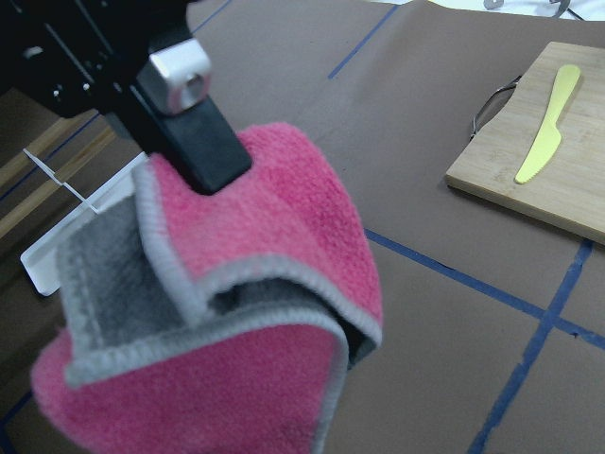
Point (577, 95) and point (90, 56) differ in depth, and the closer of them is point (90, 56).
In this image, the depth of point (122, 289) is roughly 11.6 cm.
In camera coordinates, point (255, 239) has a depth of 11.9 cm.
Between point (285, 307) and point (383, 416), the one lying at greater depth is point (383, 416).
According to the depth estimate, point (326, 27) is 74.5 cm from the camera.
